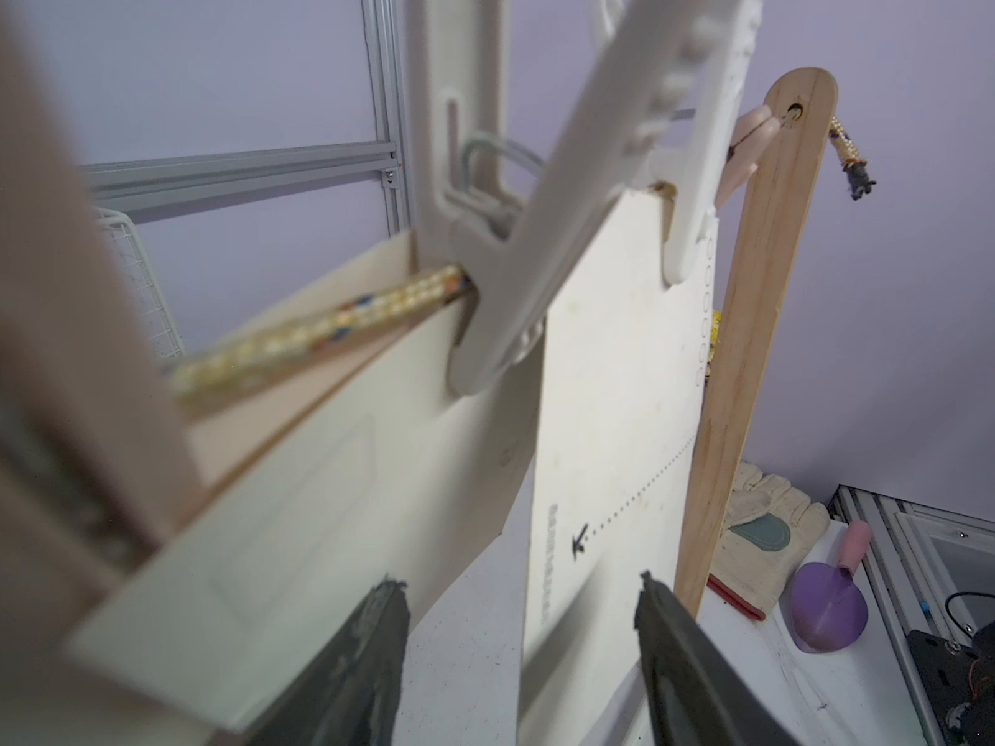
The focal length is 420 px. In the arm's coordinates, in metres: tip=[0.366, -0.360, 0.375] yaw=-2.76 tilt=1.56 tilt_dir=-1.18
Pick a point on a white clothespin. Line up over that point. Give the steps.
White clothespin: pixel (457, 99)
Going straight down, the gripper lands at: (529, 603)
Offset right in the picture ≈ -0.013 m
Offset up in the picture ≈ 0.015 m
Picture right, in the arm's axes = (cos(yaw), sin(yaw)) = (cos(-2.76), sin(-2.76)) = (-0.928, -0.372)
Picture up, in the arm's axes = (-sin(yaw), cos(yaw)) = (0.372, -0.928)
Move = offset right × picture right + offset up × picture up = -0.013 × (-0.928, -0.372) + 0.015 × (0.372, -0.928) = (0.018, -0.009) m
New position = tip + move = (0.366, -0.360) + (0.018, -0.009) = (0.384, -0.369) m
Distance to move = √(0.018² + (-0.009)²) = 0.02012 m
Lined up before the move (within 0.02 m)? 0.02012 ≥ 0.02, so no
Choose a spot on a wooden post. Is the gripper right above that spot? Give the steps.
Wooden post: pixel (801, 99)
Going straight down, the gripper lands at: (529, 603)
Offset right in the picture ≈ 0.114 m
Offset up in the picture ≈ 0.147 m
Picture right, in the arm's axes = (cos(yaw), sin(yaw)) = (cos(-2.76), sin(-2.76)) = (-0.928, -0.372)
Picture up, in the arm's axes = (-sin(yaw), cos(yaw)) = (0.372, -0.928)
Move = offset right × picture right + offset up × picture up = 0.114 × (-0.928, -0.372) + 0.147 × (0.372, -0.928) = (-0.051, -0.179) m
New position = tip + move = (0.366, -0.360) + (-0.051, -0.179) = (0.315, -0.539) m
Distance to move = √((-0.051)² + (-0.179)²) = 0.186 m
Lined up (within 0.02 m)? 0.186 ≥ 0.02, so no
